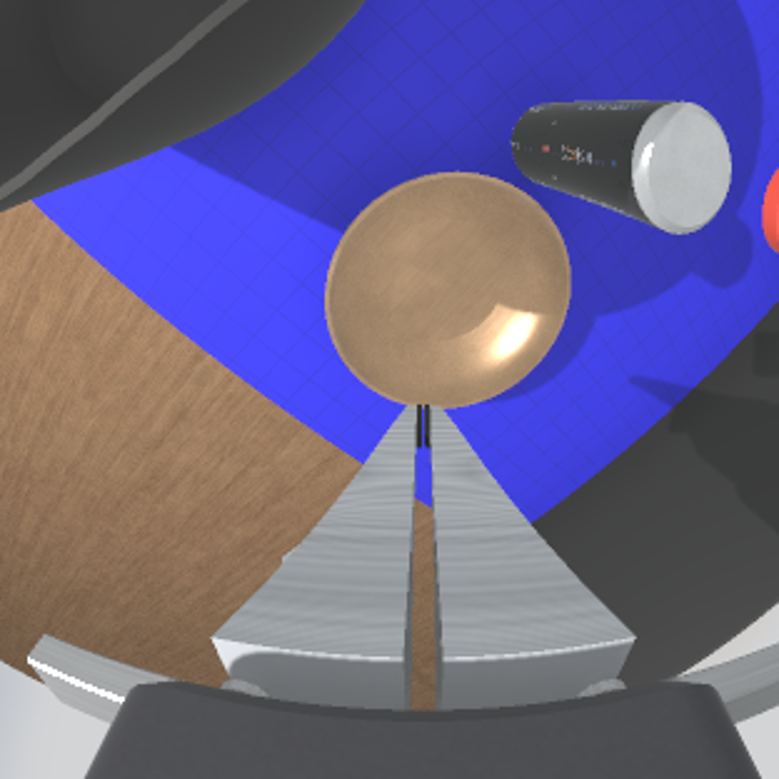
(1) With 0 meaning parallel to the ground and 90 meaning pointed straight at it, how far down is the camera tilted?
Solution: Around 57 degrees.
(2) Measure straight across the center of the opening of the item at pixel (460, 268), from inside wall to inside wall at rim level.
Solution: Around 14 cm.
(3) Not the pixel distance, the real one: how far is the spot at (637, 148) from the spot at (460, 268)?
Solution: Around 16 cm.
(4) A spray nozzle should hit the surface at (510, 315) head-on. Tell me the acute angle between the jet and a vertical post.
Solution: Around 30 degrees.
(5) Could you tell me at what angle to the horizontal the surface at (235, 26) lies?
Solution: Around 89 degrees.
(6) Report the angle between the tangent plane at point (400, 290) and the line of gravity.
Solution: Around 90 degrees.
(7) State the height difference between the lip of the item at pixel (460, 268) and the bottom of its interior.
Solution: Around 3 cm.
